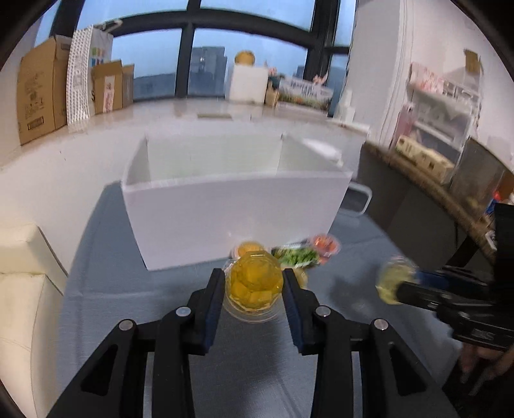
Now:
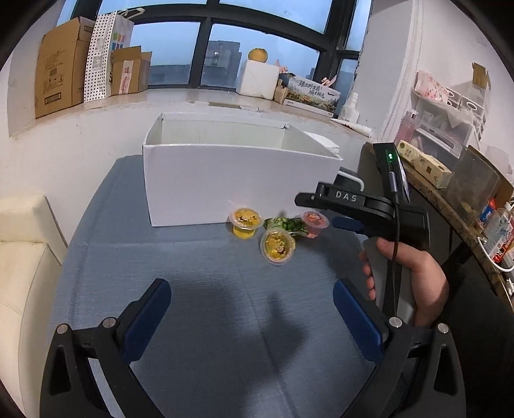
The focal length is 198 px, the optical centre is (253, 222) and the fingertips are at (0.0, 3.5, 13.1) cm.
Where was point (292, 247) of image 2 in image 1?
[304, 281]
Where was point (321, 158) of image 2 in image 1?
[328, 177]
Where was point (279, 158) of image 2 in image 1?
[280, 184]
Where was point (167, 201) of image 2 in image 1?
[159, 243]
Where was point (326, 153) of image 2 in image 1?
[330, 168]
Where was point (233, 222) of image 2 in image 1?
[237, 259]
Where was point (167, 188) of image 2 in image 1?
[159, 233]
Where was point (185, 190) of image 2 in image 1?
[179, 232]
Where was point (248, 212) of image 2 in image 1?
[252, 247]
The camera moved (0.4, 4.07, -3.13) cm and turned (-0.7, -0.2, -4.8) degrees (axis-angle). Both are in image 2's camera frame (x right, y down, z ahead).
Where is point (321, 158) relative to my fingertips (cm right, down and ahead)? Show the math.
In image 1: (328, 177)
Lens distortion: too large to triangulate
Depth by eye ≈ 26.3 cm
Right of the camera ≈ 9.9 cm
Down from the camera ≈ -9.3 cm
Offset = (right, down, depth) - fingertips = (9.9, -9.3, 26.3) - (0.0, 3.5, 13.1) = (9.9, -12.8, 13.2) cm
Between the fingers? no
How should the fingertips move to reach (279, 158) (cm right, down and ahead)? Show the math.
In image 1: (280, 184)
Lens distortion: too large to triangulate
Depth by eye ≈ 24.2 cm
Right of the camera ≈ 3.3 cm
Down from the camera ≈ -8.2 cm
Offset = (right, down, depth) - fingertips = (3.3, -8.2, 24.2) - (0.0, 3.5, 13.1) = (3.3, -11.7, 11.1) cm
Between the fingers? no
